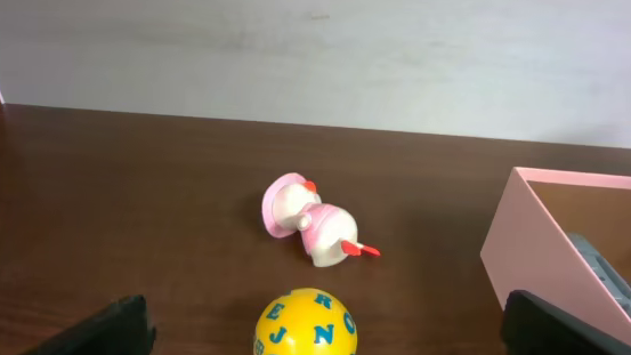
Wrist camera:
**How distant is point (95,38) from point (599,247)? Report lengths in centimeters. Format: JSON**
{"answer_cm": 70.6}

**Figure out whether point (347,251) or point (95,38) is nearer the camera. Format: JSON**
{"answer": "point (347,251)"}

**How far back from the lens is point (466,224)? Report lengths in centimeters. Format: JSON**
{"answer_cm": 40.9}

